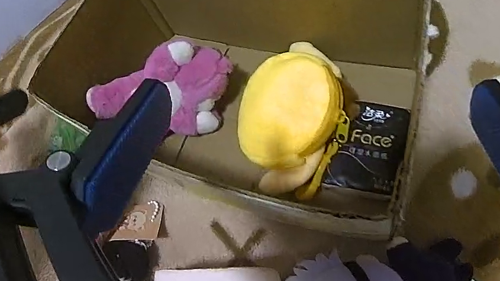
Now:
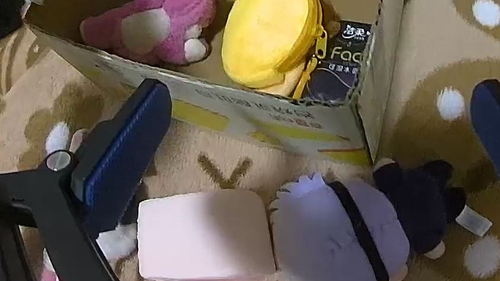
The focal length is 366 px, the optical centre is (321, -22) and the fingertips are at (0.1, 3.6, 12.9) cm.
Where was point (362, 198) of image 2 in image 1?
[377, 278]
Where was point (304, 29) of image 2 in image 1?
[326, 115]
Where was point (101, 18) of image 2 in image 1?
[109, 86]
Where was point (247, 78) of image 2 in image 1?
[266, 161]
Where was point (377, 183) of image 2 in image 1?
[391, 261]
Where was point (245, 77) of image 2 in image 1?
[265, 159]
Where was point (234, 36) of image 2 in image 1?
[251, 117]
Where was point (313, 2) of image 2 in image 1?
[334, 85]
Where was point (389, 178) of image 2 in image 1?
[402, 257]
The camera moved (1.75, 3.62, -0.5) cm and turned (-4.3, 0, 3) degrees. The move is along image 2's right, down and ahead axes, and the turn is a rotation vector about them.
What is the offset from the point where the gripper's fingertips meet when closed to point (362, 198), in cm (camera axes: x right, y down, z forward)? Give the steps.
In image 1: (377, 278)
Lens distortion: too large to triangulate
Estimated depth ~ 15.9 cm
Right of the camera ~ 2.0 cm
Down from the camera ~ 11.1 cm
From the fingertips = (right, down, depth) - fingertips = (2.0, 11.1, 15.9) - (0.1, 3.6, 12.9) = (1.9, 7.5, 3.0) cm
Between the fingers? no
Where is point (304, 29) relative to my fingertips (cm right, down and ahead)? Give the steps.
In image 1: (326, 115)
Lens distortion: too large to triangulate
Estimated depth ~ 22.7 cm
Right of the camera = (x - centre x) * depth / focal length = (304 - 321) * 22.7 / 366 = -1.1 cm
Down from the camera = (y - centre y) * depth / focal length = (29 - (-22)) * 22.7 / 366 = 3.2 cm
From the fingertips = (right, down, depth) - fingertips = (-1.1, 3.2, 22.7) - (0.1, 3.6, 12.9) = (-1.2, -0.4, 9.8) cm
Between the fingers? no
